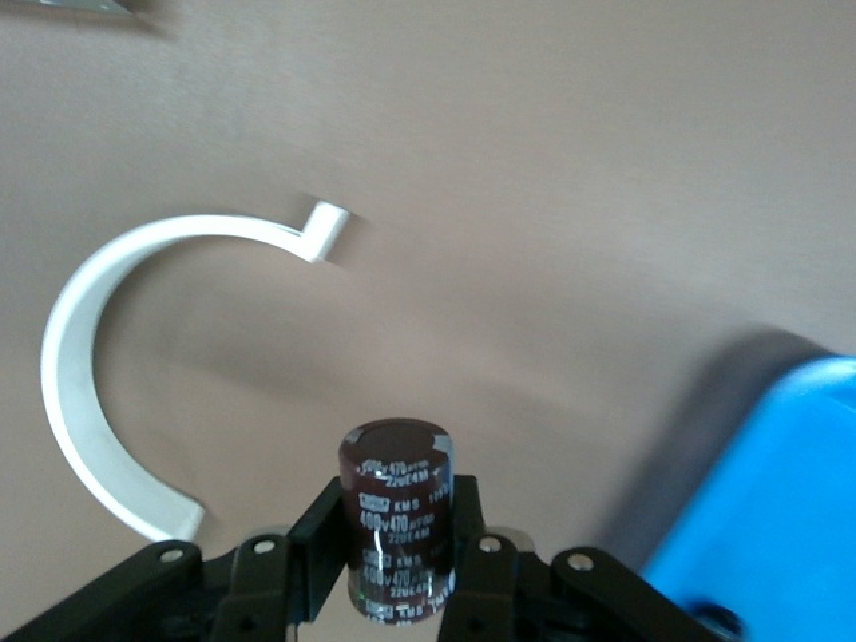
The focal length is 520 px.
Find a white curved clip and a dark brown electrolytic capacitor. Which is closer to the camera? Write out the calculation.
White curved clip: at (74, 388), depth ≈ 24.0 cm
Dark brown electrolytic capacitor: at (399, 507), depth ≈ 12.5 cm
Compare the depths: 12.5 < 24.0
Closer: dark brown electrolytic capacitor
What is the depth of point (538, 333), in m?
0.250
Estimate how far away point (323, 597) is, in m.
0.128
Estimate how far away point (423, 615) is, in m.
0.136
